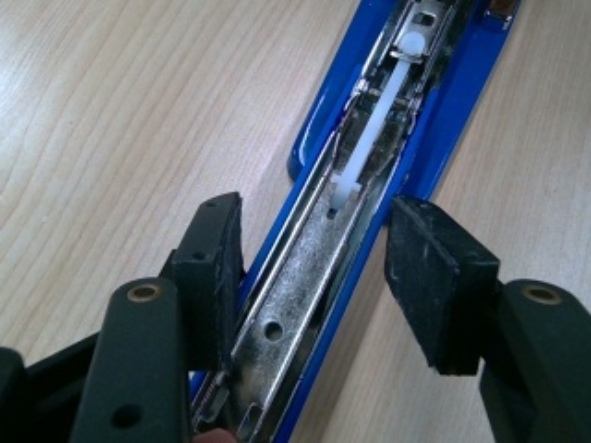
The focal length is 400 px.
**Estimate the real-world distance between the spot at [468, 335] and the spot at [373, 344]. In inches, please.**
2in.

**How far off is the spot at [292, 150] from whoever took this picture (inches)?**
5in.

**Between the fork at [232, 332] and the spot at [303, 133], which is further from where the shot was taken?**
I don't see the fork anywhere in the frame.

**Point to the white plastic pusher rod.**
[372, 130]

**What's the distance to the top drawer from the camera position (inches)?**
The camera can't see the top drawer from here.

**Locate the stapler with one point.**
[362, 185]

